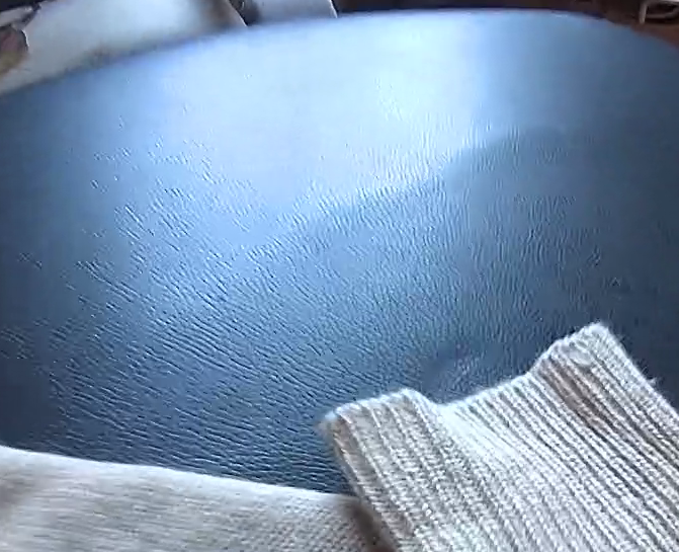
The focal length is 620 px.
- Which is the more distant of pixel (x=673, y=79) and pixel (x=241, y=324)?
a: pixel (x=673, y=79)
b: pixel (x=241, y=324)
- a
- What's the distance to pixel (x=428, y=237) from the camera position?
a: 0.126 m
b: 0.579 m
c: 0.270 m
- c
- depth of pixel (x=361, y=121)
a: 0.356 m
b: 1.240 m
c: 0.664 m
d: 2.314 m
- a
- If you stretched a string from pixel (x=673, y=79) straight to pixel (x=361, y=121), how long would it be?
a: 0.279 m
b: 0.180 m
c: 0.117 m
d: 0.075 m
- a
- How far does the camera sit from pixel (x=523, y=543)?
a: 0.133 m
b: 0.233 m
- a
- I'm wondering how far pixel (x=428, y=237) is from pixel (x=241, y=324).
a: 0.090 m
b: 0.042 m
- a
